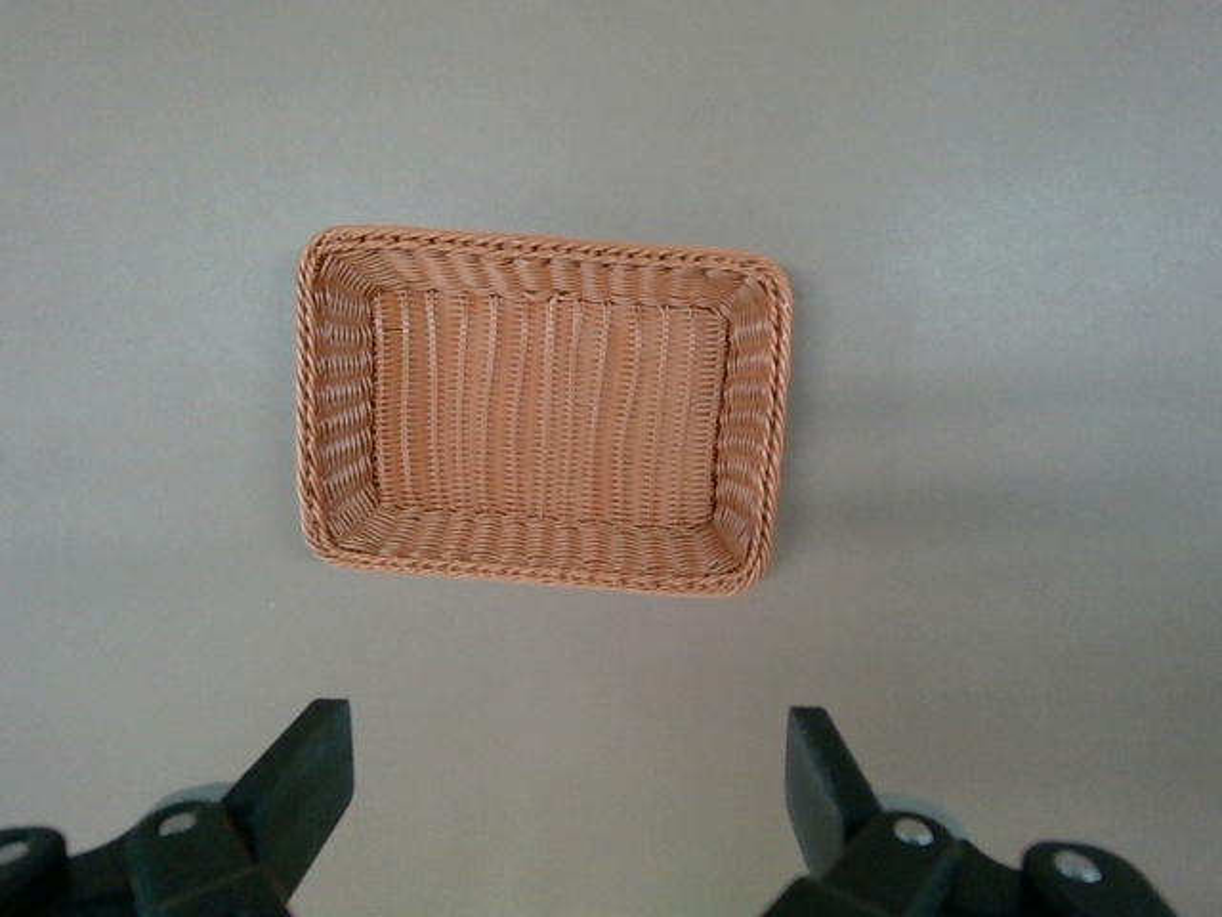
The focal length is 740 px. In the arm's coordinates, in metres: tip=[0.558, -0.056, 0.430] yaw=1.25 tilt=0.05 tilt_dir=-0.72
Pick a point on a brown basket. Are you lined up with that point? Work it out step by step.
Brown basket: at (766, 430)
Going straight down, the gripper lands at: (614, 474)
Offset right in the image ≈ 0.110 m
Offset up in the image ≈ 0.037 m
Image right, in the arm's axes = (cos(yaw), sin(yaw)) = (cos(1.25), sin(1.25)) = (0.315, 0.949)
Image up, in the arm's axes = (-sin(yaw), cos(yaw)) = (-0.949, 0.315)
Move = offset right × image right + offset up × image up = 0.110 × (0.315, 0.949) + 0.037 × (-0.949, 0.315) = (0.000, 0.116) m
Target = tip + move = (0.558, -0.056) + (0.000, 0.116) = (0.558, 0.060) m
Length of the move = √(0.000² + 0.116²) = 0.116 m
Lined up (within 0.02 m)? 0.116 ≥ 0.02, so no
